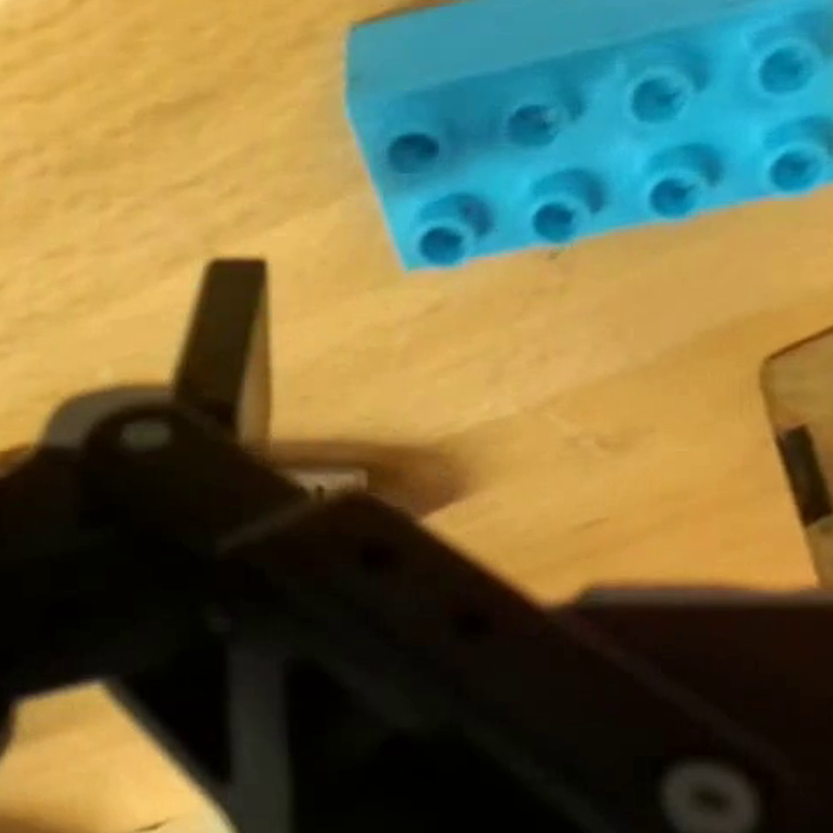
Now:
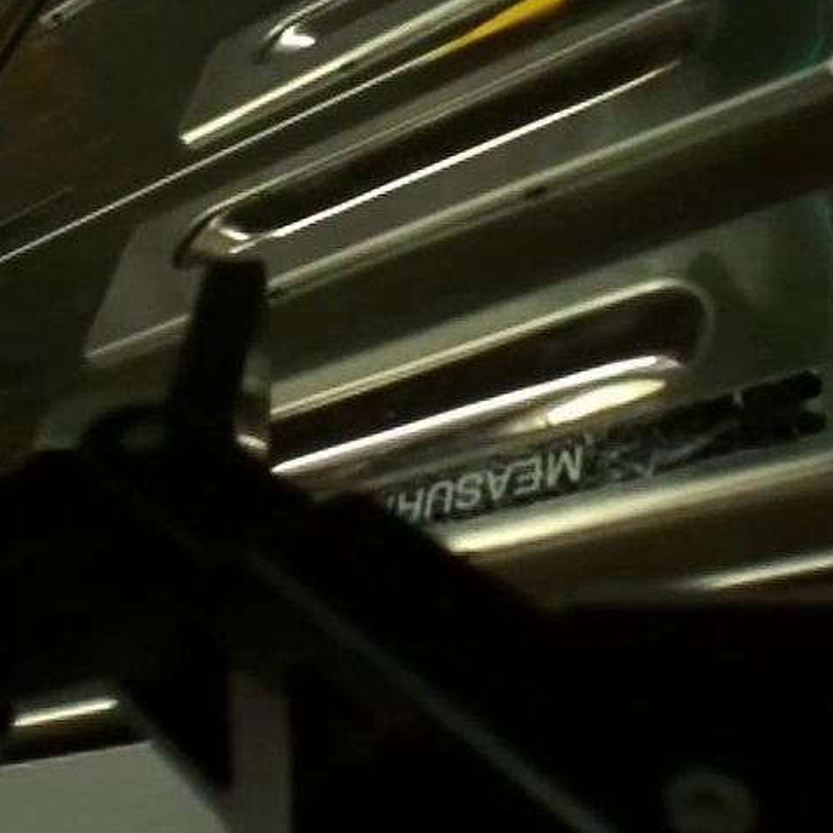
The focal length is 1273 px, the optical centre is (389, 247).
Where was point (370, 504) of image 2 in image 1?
on the gripper
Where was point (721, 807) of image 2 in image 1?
on the gripper
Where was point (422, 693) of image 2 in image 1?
on the gripper
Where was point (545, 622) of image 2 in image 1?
on the gripper
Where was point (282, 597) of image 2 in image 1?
on the gripper
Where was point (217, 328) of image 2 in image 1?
on the gripper
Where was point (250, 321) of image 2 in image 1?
on the gripper
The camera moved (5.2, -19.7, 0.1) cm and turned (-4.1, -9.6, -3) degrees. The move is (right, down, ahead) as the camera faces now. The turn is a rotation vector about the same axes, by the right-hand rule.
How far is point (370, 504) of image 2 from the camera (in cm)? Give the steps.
In image 1: it moves with the camera, so can't triangulate
Estimated depth ~ 9.5 cm
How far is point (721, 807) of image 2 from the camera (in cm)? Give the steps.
In image 1: it moves with the camera, so can't triangulate
Estimated depth ~ 6.7 cm
